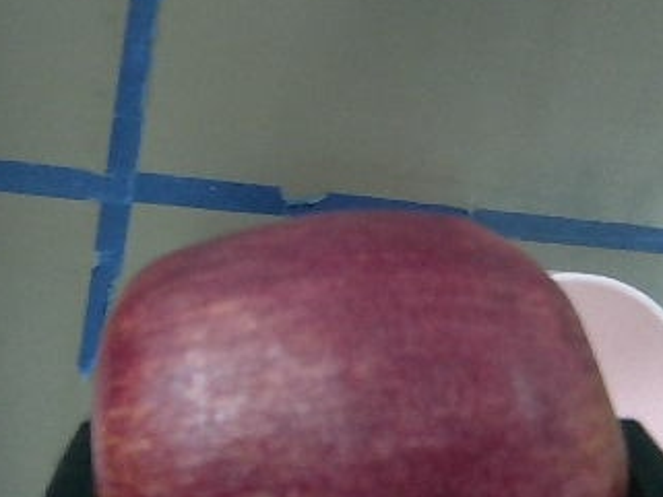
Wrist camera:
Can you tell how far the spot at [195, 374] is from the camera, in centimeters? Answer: 11.2 cm
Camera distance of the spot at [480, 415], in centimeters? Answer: 11.0 cm
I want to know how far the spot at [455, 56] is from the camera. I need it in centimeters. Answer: 33.5 cm
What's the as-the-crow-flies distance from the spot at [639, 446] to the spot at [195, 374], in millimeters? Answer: 67 mm
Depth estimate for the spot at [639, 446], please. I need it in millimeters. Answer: 140 mm
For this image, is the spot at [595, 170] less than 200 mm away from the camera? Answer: nope
